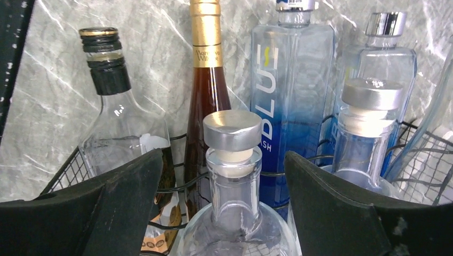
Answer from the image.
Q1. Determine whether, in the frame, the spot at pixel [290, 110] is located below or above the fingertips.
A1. above

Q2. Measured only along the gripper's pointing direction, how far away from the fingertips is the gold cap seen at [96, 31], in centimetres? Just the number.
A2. 8.5

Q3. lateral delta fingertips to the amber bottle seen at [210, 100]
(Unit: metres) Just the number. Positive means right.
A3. -0.015

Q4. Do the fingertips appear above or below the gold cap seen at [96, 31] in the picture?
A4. below

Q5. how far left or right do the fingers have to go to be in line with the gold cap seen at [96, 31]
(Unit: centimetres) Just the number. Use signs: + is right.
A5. -9.6

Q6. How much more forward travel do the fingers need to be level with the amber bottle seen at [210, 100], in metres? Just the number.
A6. 0.089

